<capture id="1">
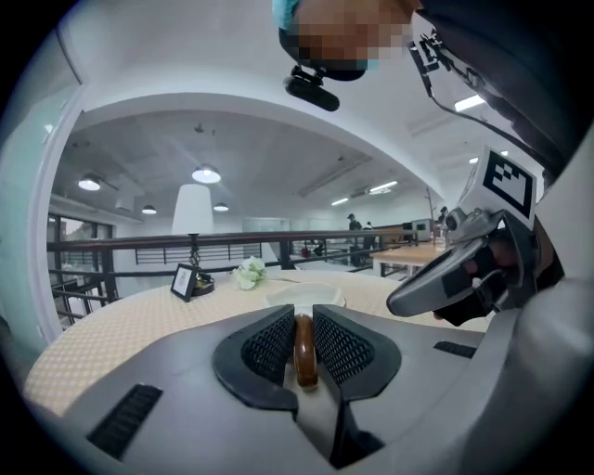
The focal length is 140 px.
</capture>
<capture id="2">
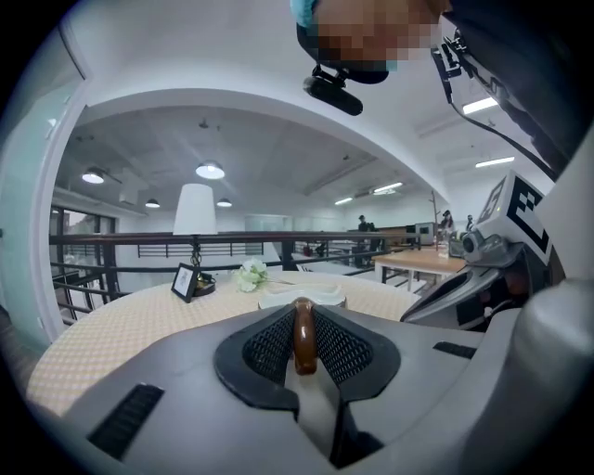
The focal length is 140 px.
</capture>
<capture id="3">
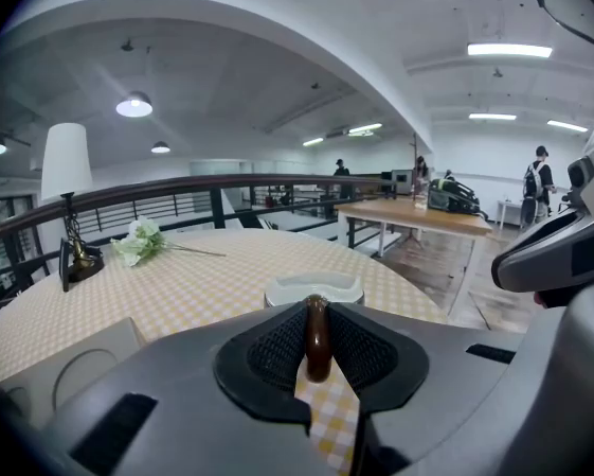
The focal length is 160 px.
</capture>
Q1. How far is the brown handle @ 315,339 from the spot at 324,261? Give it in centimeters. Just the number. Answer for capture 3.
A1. 26.7

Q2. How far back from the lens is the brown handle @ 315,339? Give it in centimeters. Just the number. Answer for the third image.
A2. 9.6

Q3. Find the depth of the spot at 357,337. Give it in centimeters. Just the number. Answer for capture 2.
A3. 6.4

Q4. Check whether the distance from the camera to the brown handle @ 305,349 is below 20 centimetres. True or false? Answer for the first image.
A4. true

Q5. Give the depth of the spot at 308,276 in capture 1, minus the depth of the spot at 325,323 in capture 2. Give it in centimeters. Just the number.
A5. 46.6

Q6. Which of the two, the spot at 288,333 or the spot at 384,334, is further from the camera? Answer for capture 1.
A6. spot at 288,333

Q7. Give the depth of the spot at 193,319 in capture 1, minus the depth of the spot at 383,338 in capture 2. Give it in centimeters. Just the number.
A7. 16.5

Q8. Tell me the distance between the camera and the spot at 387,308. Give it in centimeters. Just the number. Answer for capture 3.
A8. 21.0

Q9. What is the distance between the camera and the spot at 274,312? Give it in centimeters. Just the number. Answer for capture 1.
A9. 9.0

